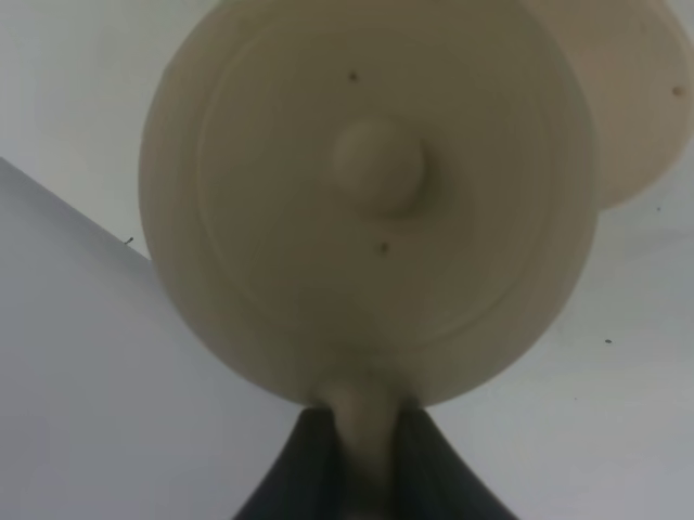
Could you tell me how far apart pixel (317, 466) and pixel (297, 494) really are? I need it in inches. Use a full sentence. The actual distance between pixel (317, 466) and pixel (297, 494) is close to 0.3 inches.
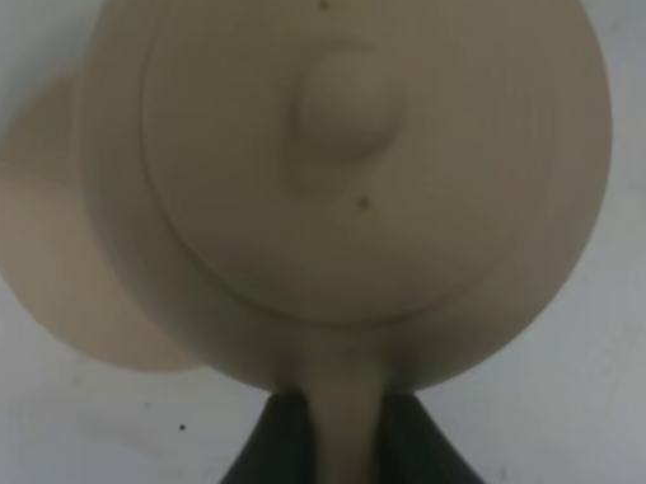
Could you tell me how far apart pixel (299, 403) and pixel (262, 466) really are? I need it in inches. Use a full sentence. The actual distance between pixel (299, 403) and pixel (262, 466) is close to 0.8 inches.
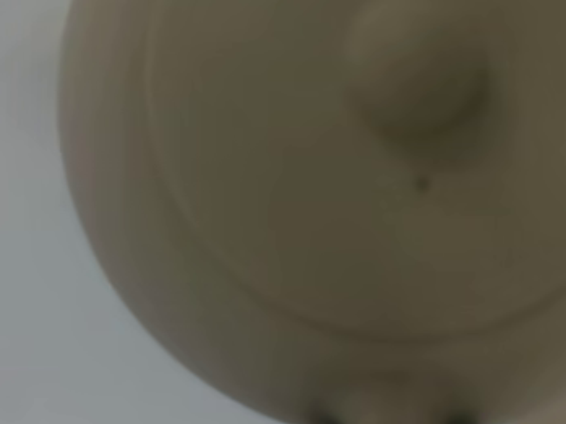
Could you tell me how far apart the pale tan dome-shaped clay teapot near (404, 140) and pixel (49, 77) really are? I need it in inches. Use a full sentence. The actual distance between the pale tan dome-shaped clay teapot near (404, 140) and pixel (49, 77) is close to 6.9 inches.
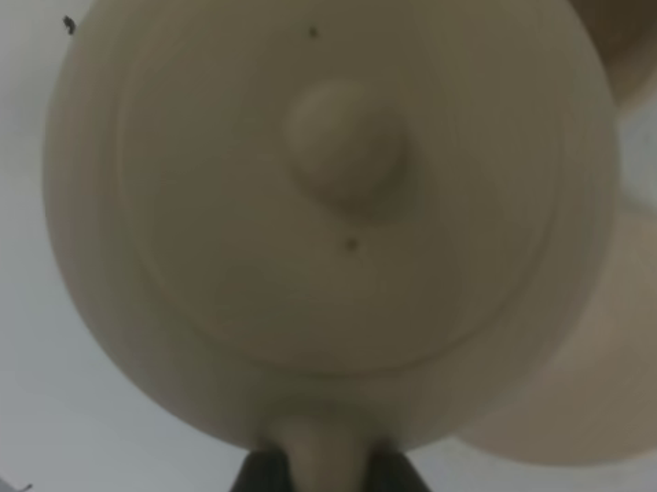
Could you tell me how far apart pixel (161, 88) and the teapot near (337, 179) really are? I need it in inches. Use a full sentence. The actual distance between pixel (161, 88) and the teapot near (337, 179) is close to 1.3 inches.
